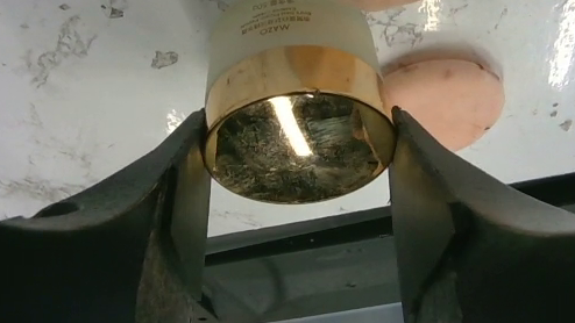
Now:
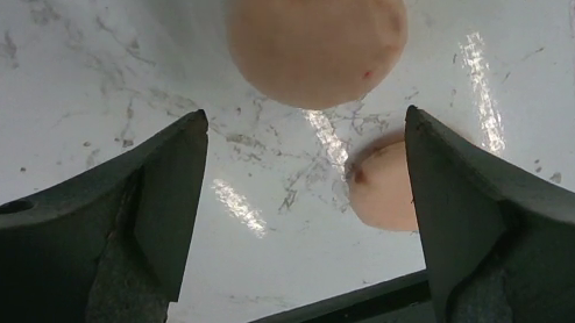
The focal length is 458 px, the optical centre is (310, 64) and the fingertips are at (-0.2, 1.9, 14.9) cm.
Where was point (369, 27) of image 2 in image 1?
out of view
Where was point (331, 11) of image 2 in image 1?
out of view
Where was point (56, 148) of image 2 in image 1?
[24, 6]
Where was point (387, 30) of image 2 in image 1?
out of view
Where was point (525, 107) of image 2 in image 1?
[567, 43]
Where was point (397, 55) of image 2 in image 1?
out of view
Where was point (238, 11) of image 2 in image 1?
out of view
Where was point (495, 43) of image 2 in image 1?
out of view
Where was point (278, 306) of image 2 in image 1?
[246, 223]
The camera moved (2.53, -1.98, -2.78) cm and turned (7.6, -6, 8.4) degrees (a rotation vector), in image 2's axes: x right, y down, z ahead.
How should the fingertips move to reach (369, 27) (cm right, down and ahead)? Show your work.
Same point in image 1: out of view, so can't triangulate
Depth by eye ~ 14.4 cm
Right of the camera = (x - centre x) * depth / focal length = (369 - 310) * 14.4 / 458 = 1.9 cm
Down from the camera = (y - centre y) * depth / focal length = (27 - 64) * 14.4 / 458 = -1.2 cm
Offset = (right, down, depth) - fingertips = (1.9, -1.2, 14.4) - (-0.2, 1.9, 14.9) = (2.1, -3.1, -0.5) cm
Is that point where the fingertips would close? no
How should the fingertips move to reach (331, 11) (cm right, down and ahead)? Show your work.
Same point in image 1: out of view, so can't triangulate
Depth by eye ~ 13.8 cm
Right of the camera = (x - centre x) * depth / focal length = (331 - 310) * 13.8 / 458 = 0.6 cm
Down from the camera = (y - centre y) * depth / focal length = (11 - 64) * 13.8 / 458 = -1.6 cm
Offset = (right, down, depth) - fingertips = (0.6, -1.6, 13.8) - (-0.2, 1.9, 14.9) = (0.8, -3.5, -1.1) cm
Is that point where the fingertips would close? no
